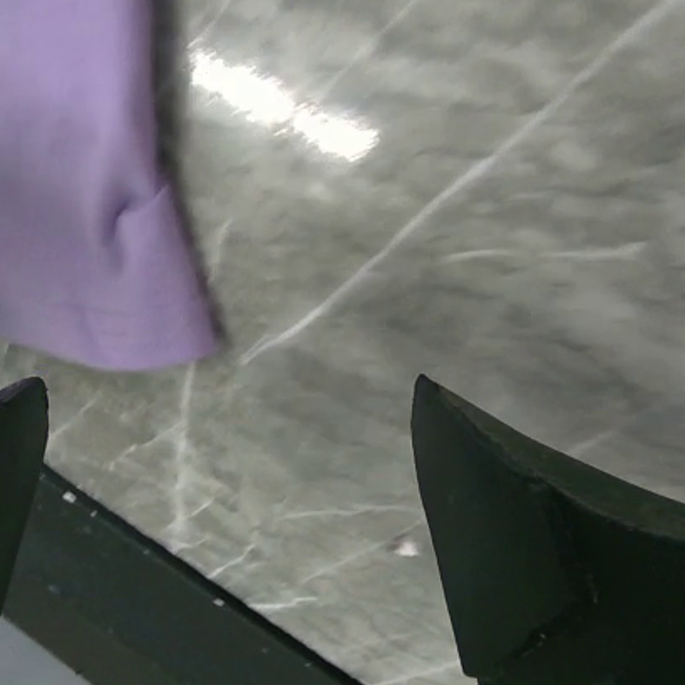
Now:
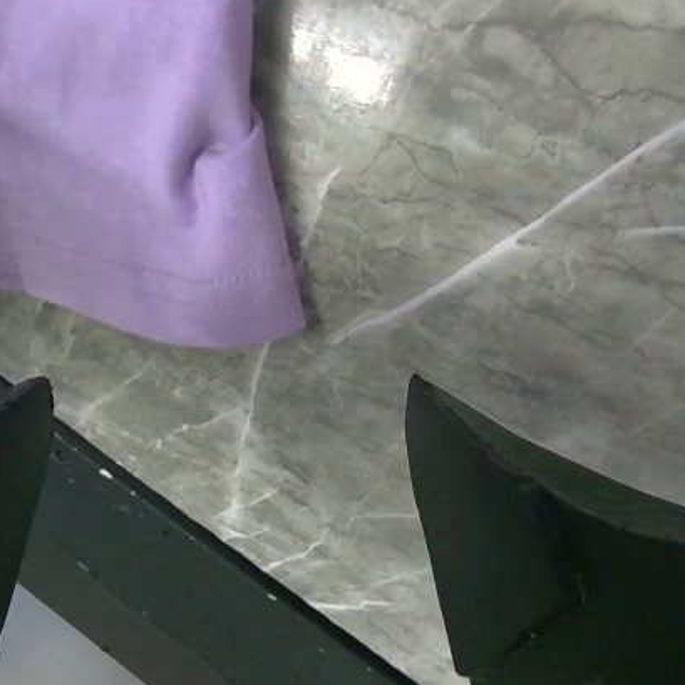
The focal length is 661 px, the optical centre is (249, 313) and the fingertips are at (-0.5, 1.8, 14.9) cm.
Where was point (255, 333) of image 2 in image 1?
[180, 355]
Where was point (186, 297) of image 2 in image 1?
[122, 329]
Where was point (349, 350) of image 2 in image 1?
[256, 369]
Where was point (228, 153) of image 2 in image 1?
[143, 209]
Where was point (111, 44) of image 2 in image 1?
[48, 130]
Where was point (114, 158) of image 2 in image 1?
[56, 218]
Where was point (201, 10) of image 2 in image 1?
[112, 103]
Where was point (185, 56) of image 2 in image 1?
[103, 137]
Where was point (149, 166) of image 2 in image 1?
[83, 223]
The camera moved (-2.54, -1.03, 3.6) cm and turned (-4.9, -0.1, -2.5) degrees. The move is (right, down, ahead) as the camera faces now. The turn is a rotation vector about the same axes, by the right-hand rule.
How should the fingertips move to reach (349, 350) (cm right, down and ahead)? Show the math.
In image 1: (256, 369)
Lens distortion: small
Corrected for the turn = (256, 369) rotated by (4.9, 0.1, 2.5) degrees = (256, 313)
Shift in x = 256 - 349 = -93 px
Pixels from centre = 256 - 249 = 7 px
Depth = (focal length * move right - pixels from centre * move ahead) / shift = (661 * (-2.54) - 7 * 3.6) / (-93) = (-1678.94 - 25.2) / (-93) = -1704.14 / (-93) = 18.3 cm
Right of the camera = (x - centre x) * depth / focal length = (349 - 249) * 18.3 / 661 = 2.8 cm
Down from the camera = (y - centre y) * depth / focal length = (350 - 313) * 18.3 / 661 = 1.0 cm
Offset = (right, down, depth) - fingertips = (2.8, 1.0, 18.3) - (-0.5, 1.8, 14.9) = (3.3, -0.8, 3.4) cm
Would the fingertips close on that exact spot? no
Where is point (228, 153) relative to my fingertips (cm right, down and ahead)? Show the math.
In image 1: (143, 209)
Lens distortion: small
Corrected for the turn = (143, 209) rotated by (4.9, 0.1, 2.5) degrees = (148, 146)
Shift in x = 148 - 228 = -80 px
Pixels from centre = 148 - 249 = -101 px
Depth = (focal length * move right - pixels from centre * move ahead) / shift = (661 * (-2.54) - (-101) * 3.6) / (-80) = (-1678.94 - (-363.6)) / (-80) = -1315.34 / (-80) = 16.4 cm
Right of the camera = (x - centre x) * depth / focal length = (228 - 249) * 16.4 / 661 = -0.5 cm
Down from the camera = (y - centre y) * depth / focal length = (153 - 313) * 16.4 / 661 = -4.0 cm
Offset = (right, down, depth) - fingertips = (-0.5, -4.0, 16.4) - (-0.5, 1.8, 14.9) = (0.0, -5.8, 1.5) cm
Would the fingertips close on that exact spot? no
